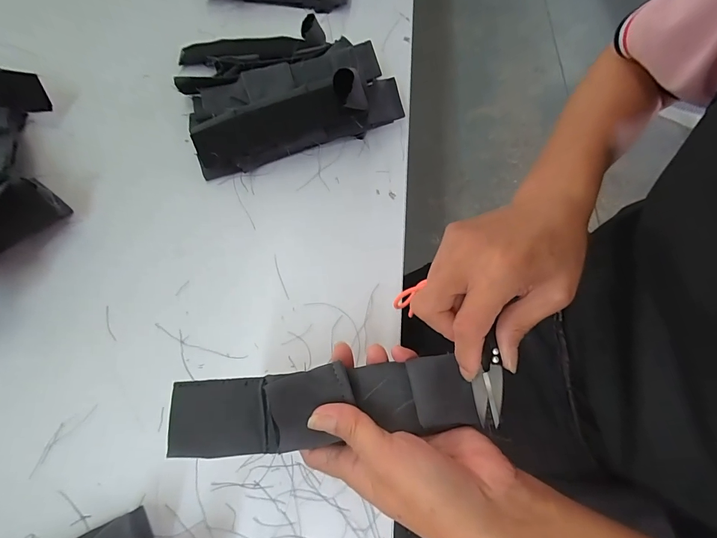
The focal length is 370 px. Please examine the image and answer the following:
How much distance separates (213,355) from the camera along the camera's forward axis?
32.9cm

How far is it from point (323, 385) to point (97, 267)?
0.284 m

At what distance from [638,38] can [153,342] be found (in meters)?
0.455

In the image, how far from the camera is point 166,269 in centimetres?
36.7

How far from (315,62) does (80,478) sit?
1.509 ft

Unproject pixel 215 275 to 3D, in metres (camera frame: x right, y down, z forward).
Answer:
(-0.142, 0.007, 0.367)

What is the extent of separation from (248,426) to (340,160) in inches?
12.25

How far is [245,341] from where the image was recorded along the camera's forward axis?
33.7cm

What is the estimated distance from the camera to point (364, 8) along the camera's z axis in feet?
2.115

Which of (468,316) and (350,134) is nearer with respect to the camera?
(468,316)

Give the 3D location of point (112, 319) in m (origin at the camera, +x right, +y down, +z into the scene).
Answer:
(-0.226, 0.047, 0.340)

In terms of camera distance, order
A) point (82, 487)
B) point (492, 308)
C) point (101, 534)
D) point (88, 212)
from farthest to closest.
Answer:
point (88, 212) > point (82, 487) > point (101, 534) > point (492, 308)

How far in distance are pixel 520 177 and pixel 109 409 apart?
4.828 ft

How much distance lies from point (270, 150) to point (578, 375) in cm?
36.3

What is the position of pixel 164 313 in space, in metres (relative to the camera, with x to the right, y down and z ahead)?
(-0.182, 0.041, 0.346)

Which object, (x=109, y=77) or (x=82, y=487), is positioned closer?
(x=82, y=487)

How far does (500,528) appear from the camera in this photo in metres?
0.169

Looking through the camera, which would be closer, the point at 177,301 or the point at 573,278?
the point at 573,278

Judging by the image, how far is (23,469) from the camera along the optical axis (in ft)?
0.950

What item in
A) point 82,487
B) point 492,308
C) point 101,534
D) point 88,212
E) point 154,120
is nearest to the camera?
point 492,308

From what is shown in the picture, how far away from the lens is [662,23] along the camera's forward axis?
0.820ft

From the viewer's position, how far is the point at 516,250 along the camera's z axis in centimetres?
19.4

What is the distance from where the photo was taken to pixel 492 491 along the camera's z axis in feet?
0.589
